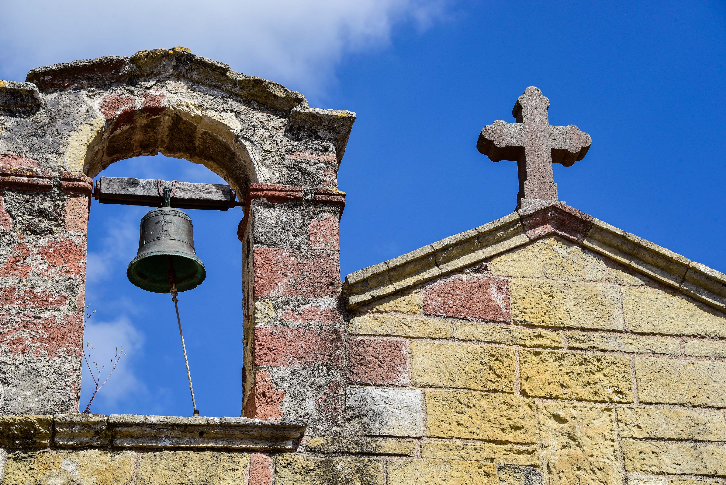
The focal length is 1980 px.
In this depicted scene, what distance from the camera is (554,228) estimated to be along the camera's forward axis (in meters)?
9.99

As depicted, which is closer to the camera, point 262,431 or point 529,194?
point 262,431

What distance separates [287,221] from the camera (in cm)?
939

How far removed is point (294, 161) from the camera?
9721 millimetres

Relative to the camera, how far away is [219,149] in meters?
10.0

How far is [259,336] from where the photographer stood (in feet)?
28.7

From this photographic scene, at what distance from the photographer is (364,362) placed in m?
8.87

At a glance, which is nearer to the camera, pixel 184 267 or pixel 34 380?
pixel 34 380

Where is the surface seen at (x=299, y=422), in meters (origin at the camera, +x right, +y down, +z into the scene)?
(-0.26, 0.75, 8.26)

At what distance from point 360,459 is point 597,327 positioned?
1.64m

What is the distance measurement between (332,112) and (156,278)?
1.23 meters

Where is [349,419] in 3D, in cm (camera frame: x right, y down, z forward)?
(-6, 77, 857)

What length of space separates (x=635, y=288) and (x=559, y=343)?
2.40 feet

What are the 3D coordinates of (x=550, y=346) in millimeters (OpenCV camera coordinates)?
(874, 485, 9207)

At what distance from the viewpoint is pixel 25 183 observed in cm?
899

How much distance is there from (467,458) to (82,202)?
213 cm

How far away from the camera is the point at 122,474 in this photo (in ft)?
25.7

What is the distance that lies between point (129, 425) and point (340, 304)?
1.54 metres

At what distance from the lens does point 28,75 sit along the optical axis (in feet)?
31.2

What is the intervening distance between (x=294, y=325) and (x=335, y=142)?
1433 millimetres

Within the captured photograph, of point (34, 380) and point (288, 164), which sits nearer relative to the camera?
point (34, 380)
